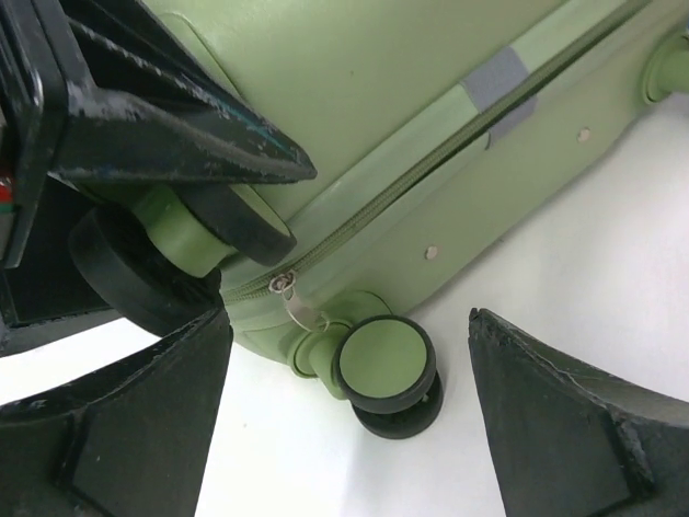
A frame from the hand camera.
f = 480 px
Should a hand pushing the caster wheel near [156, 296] toward the gripper rest on its right side, camera's view?
No
If the image centre were the origin and the x-axis pointed right, would the caster wheel's x value be negative or positive?
Negative
Suppose a depth sensor's output is colored so far things are bright and near things are dark. Which of the caster wheel or the zip near [256, 289] shows up brighter?
The zip
